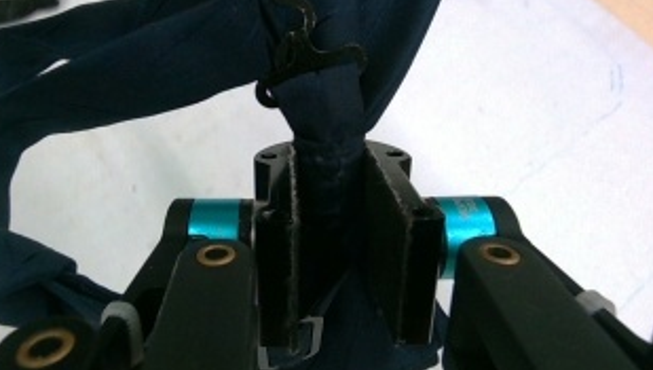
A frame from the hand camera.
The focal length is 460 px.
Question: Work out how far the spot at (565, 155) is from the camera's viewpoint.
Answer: I'd estimate 266 mm.

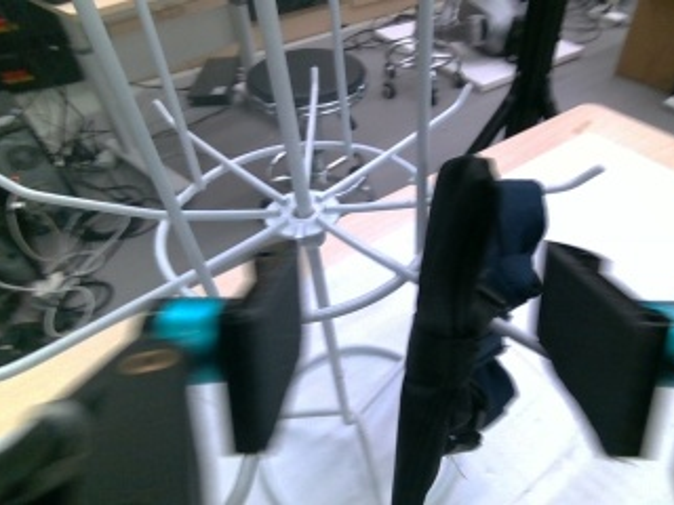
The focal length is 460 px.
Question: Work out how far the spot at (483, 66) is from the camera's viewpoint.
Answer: I'd estimate 2116 mm.

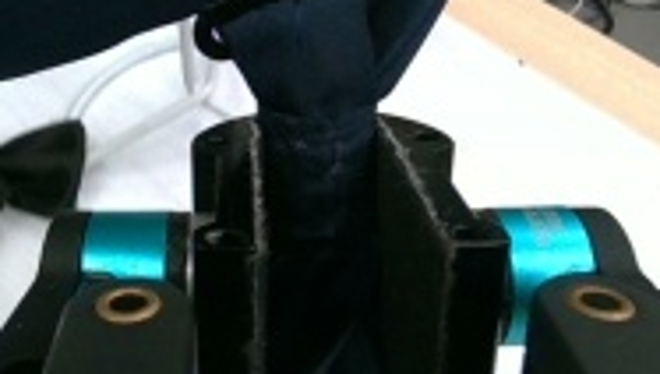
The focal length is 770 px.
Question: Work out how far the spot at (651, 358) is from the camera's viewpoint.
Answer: I'd estimate 65 mm.

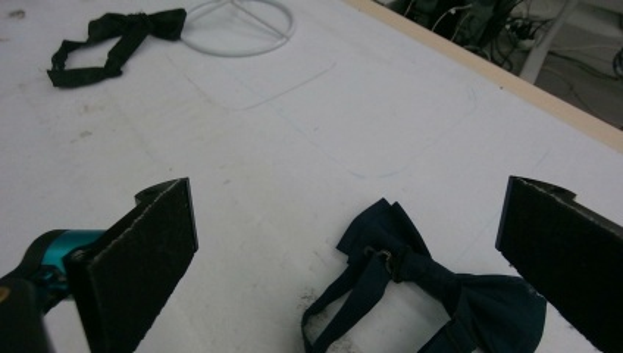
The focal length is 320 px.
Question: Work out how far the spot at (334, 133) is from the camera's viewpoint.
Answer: I'd estimate 275 mm.

